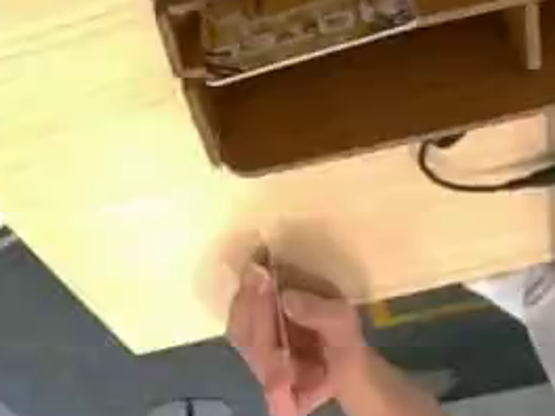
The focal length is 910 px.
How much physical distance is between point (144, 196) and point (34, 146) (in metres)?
0.085

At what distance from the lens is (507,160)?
1.951ft

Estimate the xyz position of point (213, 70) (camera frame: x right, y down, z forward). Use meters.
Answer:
(-0.019, -0.039, 0.262)

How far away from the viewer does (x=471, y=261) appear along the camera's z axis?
0.719 m

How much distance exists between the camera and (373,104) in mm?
305

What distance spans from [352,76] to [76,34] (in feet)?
0.583

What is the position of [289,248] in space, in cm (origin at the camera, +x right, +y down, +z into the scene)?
(0.6, 3.0, 64.8)

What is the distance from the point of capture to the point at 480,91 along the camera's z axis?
0.987 ft

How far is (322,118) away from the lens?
12.06 inches

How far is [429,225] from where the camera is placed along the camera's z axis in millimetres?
656

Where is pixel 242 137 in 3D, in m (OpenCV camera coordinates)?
(-0.013, -0.023, 0.308)

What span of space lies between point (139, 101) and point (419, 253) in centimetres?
28.4

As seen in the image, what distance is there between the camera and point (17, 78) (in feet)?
1.491

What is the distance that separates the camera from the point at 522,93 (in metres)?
0.298

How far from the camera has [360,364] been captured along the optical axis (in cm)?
73.6
